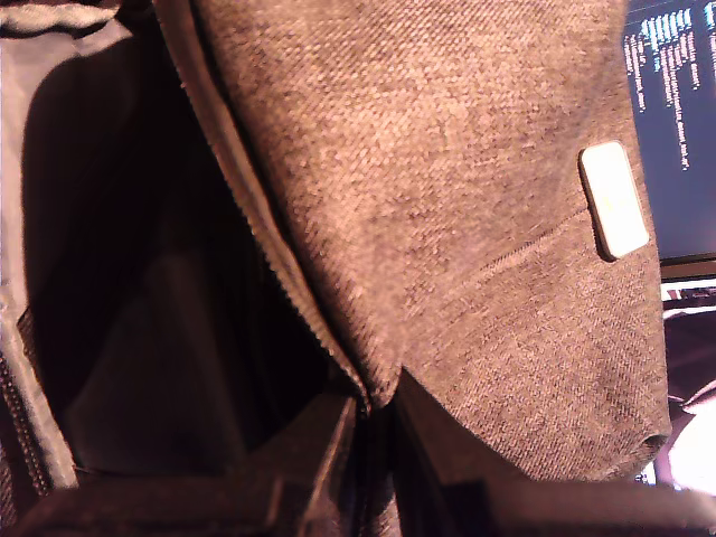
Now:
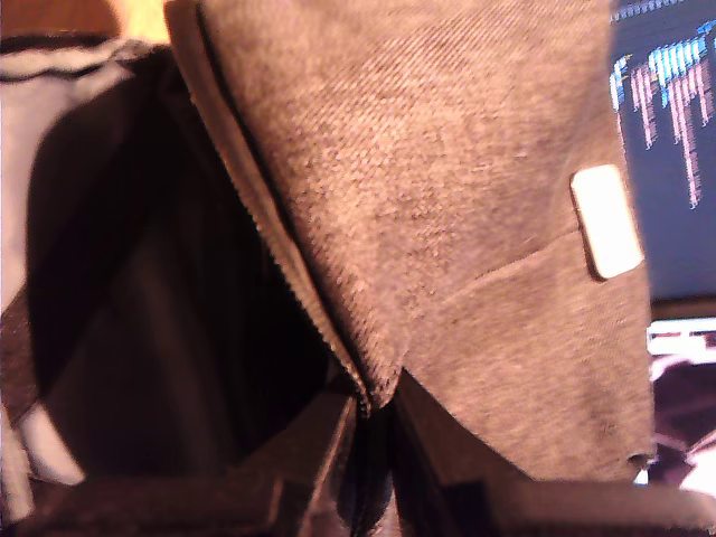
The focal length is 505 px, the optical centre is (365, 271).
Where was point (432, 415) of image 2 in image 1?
on the gripper
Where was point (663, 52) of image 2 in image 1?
[657, 19]
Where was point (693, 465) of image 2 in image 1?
[691, 414]
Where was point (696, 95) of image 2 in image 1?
[687, 60]
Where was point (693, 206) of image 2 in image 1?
[685, 167]
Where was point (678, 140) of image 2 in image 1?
[670, 103]
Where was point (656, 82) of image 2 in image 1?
[649, 47]
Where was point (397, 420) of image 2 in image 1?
on the gripper
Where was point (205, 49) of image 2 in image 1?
moved
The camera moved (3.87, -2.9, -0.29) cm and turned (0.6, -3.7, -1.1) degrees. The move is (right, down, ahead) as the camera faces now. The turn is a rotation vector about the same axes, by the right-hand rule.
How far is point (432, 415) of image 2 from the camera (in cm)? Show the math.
Match in image 1: it moves with the camera, so can't triangulate
Estimated depth: about 9.9 cm
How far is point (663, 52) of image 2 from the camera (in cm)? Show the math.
Match in image 1: (657, 19)
Lens distortion: small
Corrected for the turn = (657, 19) rotated by (-0.6, 3.7, 1.1) degrees = (706, 22)
Parallax in x = 706 - 663 = 43 px
Pixels from centre = 706 - 365 = 341 px
Depth = (focal length * move right - pixels from centre * move ahead) / parallax = (505 * 3.87 - 341 * (-0.29)) / 43 = (1954.35 - (-98.89)) / 43 = 2053.24 / 43 = 47.7 cm
